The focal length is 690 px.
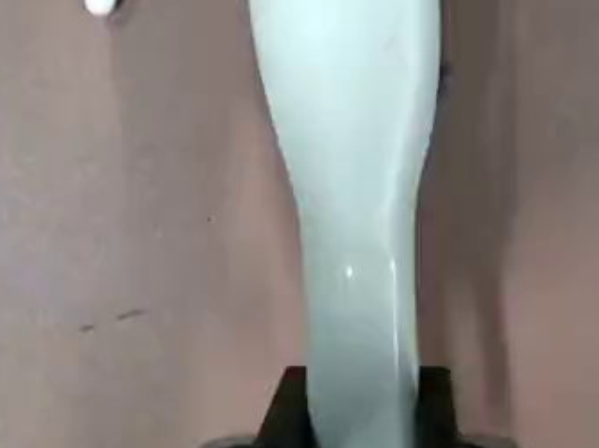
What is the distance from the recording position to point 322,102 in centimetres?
12.8

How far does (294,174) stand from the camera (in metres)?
0.136

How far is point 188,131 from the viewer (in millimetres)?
189

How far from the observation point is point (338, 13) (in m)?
0.124

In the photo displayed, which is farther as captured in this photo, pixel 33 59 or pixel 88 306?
pixel 88 306

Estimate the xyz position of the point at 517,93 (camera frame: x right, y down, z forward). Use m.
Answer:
(0.061, -0.037, 0.186)

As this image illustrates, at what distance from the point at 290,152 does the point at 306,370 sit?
1.90 inches

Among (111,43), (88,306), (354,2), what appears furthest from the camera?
(88,306)

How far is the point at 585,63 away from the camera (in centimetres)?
18.3

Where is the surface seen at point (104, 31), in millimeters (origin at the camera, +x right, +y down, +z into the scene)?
(-49, -49, 180)

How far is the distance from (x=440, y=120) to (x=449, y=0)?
0.033 m

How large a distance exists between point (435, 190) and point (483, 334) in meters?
0.049

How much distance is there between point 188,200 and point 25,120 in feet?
0.148

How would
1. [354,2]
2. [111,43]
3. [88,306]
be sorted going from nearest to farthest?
[354,2] < [111,43] < [88,306]

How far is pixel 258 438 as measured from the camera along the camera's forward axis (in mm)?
126

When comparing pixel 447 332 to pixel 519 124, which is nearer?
pixel 519 124

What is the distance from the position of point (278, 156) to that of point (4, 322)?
87 millimetres

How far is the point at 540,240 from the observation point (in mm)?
200

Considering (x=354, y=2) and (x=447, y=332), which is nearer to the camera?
(x=354, y=2)

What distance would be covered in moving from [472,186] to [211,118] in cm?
7.5

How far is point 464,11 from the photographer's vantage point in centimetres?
17.9

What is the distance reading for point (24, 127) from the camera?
18.8 cm

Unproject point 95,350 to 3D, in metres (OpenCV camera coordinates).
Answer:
(-0.056, 0.035, 0.208)
